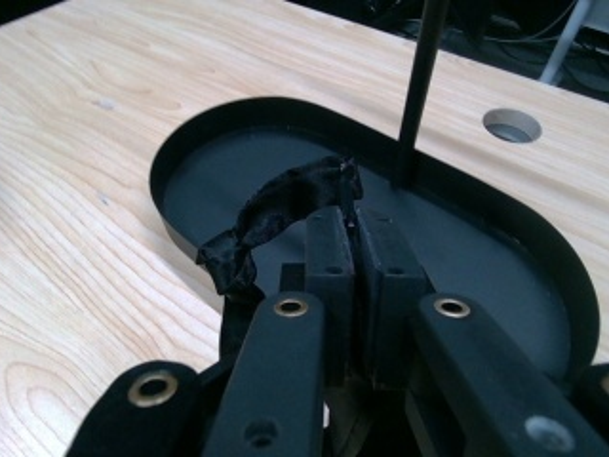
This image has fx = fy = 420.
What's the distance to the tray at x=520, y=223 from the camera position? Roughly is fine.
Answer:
10in
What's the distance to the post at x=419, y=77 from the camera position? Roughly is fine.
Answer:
9in
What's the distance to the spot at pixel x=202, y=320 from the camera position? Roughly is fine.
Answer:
10in
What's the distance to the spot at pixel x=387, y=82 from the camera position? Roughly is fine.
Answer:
16in
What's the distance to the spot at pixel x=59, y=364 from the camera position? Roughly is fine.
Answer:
9in
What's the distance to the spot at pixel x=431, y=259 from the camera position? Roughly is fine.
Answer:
10in
